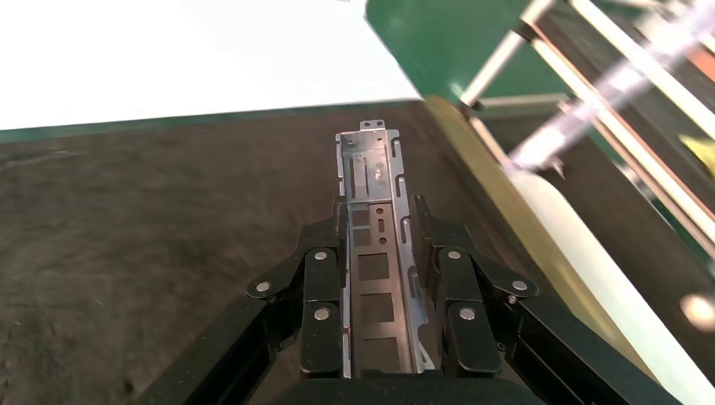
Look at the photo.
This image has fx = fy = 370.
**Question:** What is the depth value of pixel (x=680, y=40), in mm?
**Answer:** Around 342 mm.

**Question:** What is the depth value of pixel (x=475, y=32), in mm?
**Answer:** Around 1208 mm.

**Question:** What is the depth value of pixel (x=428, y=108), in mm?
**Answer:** Around 406 mm.

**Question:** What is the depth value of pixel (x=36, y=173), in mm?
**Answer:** Around 222 mm.

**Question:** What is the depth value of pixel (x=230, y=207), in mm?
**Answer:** Around 263 mm.

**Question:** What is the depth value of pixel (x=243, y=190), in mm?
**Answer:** Around 274 mm.

